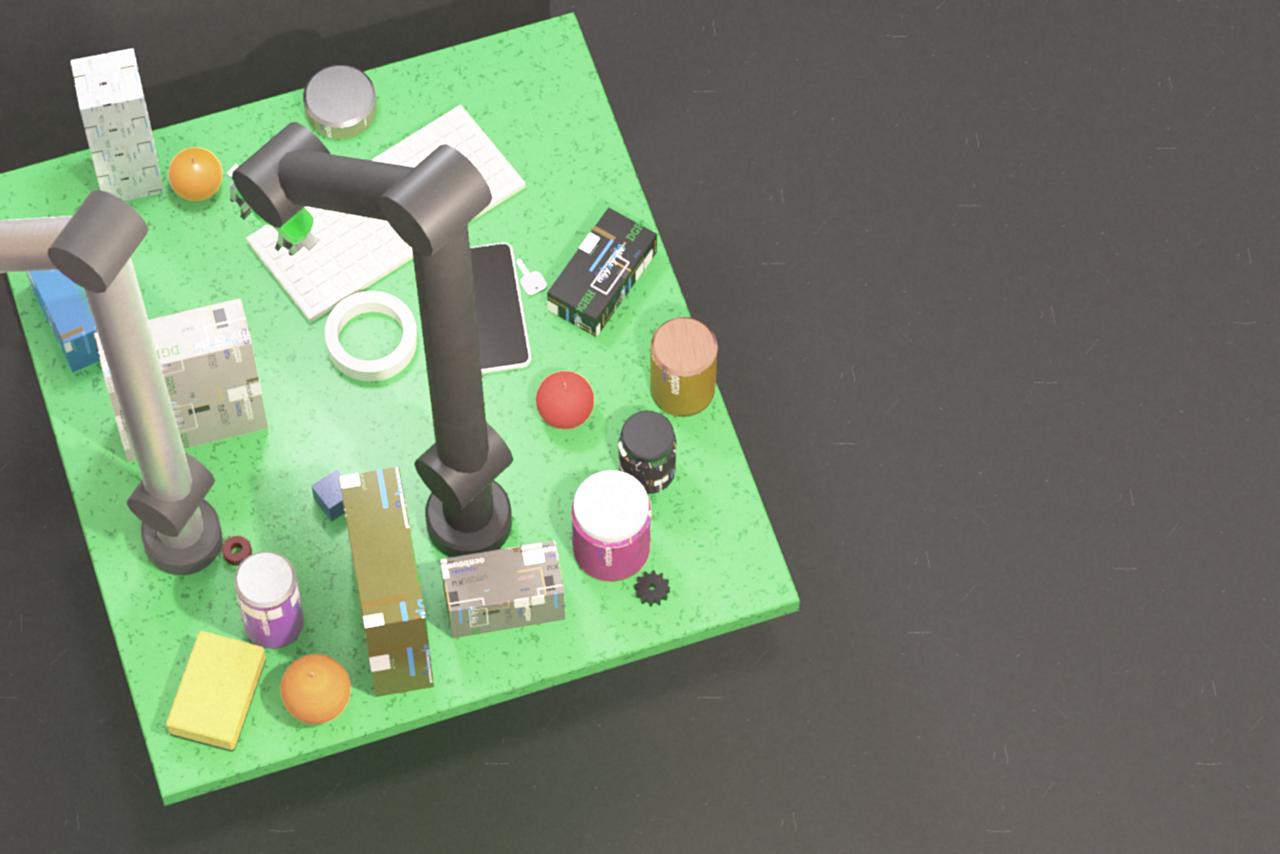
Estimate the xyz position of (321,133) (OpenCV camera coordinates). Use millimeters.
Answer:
(-371, -342, 4389)

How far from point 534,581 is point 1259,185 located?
153.0 centimetres

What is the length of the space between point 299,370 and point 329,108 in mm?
326

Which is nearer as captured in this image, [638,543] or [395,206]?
[395,206]

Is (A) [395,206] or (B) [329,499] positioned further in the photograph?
(B) [329,499]

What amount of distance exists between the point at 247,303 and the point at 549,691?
780 mm

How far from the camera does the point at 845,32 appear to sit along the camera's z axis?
5253 millimetres

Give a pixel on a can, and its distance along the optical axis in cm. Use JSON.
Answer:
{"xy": [340, 101], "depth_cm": 437.6}

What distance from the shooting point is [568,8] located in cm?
526.8

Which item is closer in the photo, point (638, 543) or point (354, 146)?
point (638, 543)

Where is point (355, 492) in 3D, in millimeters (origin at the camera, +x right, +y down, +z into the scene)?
(-301, 69, 3979)

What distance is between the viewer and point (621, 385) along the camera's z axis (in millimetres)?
4254

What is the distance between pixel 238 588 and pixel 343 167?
0.593m

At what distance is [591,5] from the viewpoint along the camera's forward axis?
527.1cm

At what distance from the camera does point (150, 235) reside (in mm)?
4337

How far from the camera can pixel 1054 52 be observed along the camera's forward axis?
5.239 meters

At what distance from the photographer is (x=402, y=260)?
4311mm

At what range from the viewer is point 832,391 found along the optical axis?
500.6cm
